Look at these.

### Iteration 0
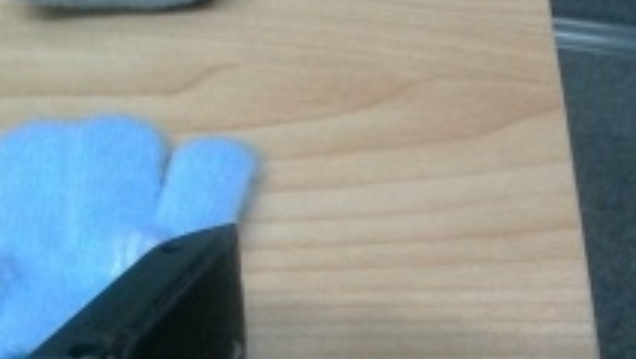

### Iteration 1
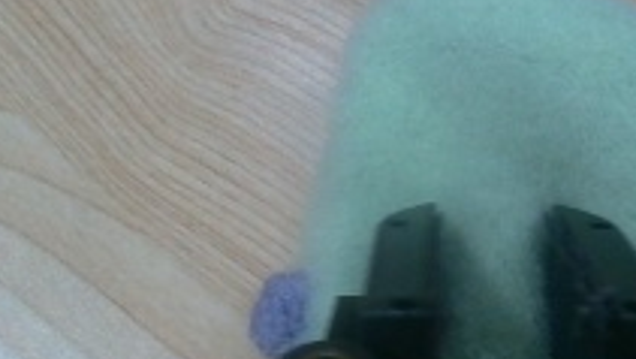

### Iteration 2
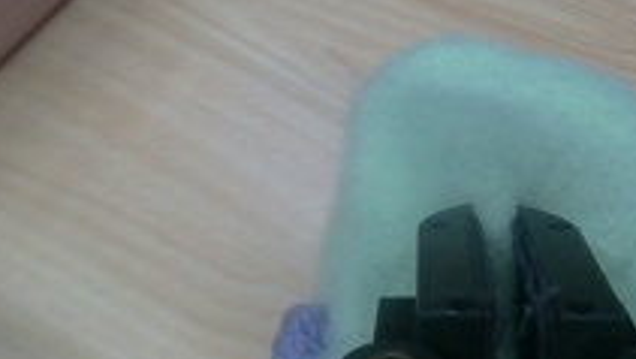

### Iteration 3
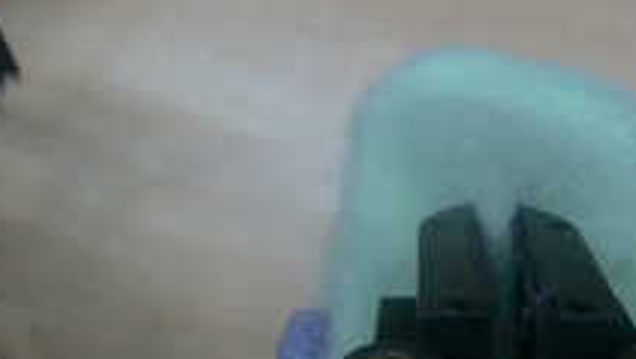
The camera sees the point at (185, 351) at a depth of 0.193 m.
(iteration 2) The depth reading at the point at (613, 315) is 0.070 m.
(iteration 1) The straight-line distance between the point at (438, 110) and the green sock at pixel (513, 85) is 0.011 m.
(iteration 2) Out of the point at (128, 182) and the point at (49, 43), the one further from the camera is the point at (49, 43).
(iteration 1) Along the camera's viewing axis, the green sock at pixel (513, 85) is 0.093 m out.
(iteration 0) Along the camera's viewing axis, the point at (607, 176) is 0.950 m out.
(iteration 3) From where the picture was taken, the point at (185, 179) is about 0.222 m away.
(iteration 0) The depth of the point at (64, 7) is 0.208 m.
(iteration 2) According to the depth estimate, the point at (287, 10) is 0.286 m from the camera.
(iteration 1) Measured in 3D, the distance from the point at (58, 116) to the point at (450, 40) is 0.085 m.
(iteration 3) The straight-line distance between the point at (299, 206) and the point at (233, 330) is 0.043 m.
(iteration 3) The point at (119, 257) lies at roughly 0.213 m from the camera.
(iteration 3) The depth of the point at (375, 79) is 0.225 m.
